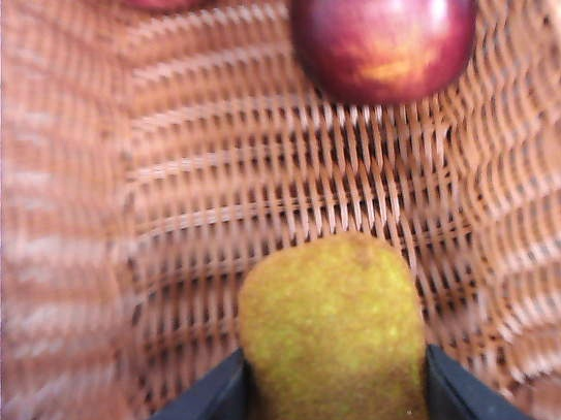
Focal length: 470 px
Q1. Tell me the gap between the fingertips and the dark red fruit at (x=383, y=41). Round it. Tell me briefly.
A1. Roughly 0.10m.

Q2. Tell the distance of the fingers tips to the yellow-brown fruit at (x=336, y=372). Round it. Tell me briefly.
A2. 0.02m, roughly.

